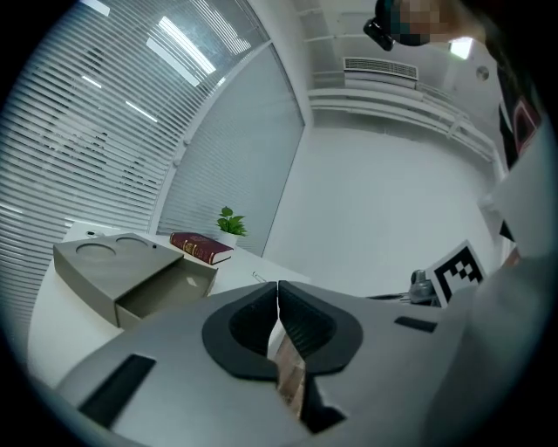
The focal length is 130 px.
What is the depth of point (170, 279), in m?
0.226
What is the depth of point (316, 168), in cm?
152.9
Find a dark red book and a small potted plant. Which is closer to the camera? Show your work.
Dark red book: pixel (207, 251), depth ≈ 41.9 cm
Small potted plant: pixel (231, 225), depth ≈ 67.3 cm
Compare the depths: 41.9 < 67.3
Closer to the camera: dark red book
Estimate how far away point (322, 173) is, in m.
1.502
